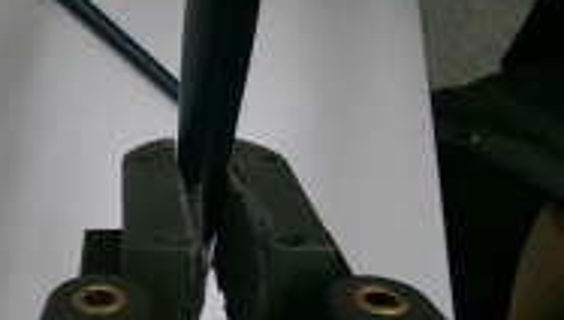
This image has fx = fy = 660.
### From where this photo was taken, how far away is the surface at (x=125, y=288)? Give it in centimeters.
It's about 7.2 cm away.

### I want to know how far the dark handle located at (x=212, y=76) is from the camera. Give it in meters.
It's about 0.091 m away.

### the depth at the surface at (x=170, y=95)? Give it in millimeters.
I'd estimate 221 mm.

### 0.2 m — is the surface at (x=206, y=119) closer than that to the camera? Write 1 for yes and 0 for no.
1

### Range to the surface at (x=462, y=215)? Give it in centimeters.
The depth is 37.6 cm.

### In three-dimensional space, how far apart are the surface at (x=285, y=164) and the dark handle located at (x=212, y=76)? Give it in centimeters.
Close to 2.3 cm.

